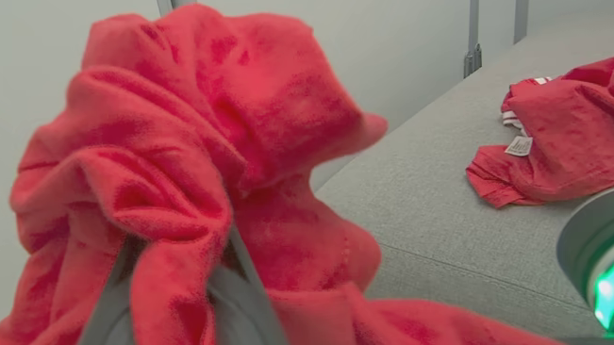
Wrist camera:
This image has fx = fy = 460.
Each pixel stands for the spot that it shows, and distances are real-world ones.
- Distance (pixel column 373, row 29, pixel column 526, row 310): 841 millimeters
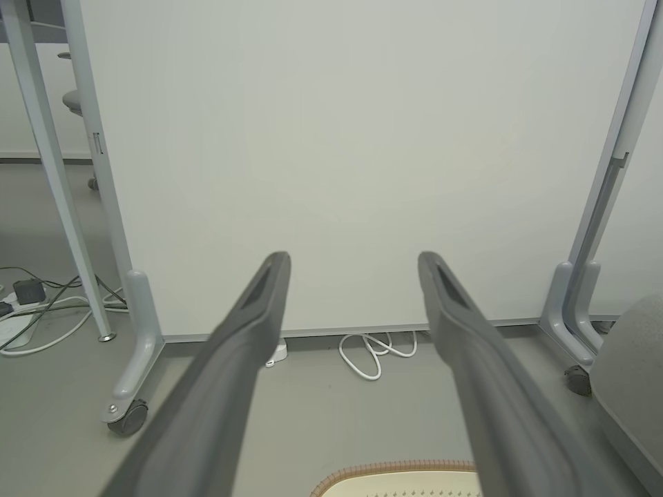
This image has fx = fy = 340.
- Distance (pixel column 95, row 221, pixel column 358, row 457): 1619 millimeters
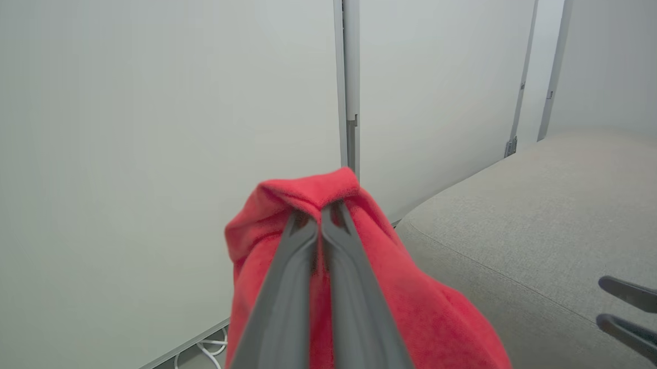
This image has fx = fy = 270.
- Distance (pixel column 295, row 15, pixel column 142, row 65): 313 millimeters
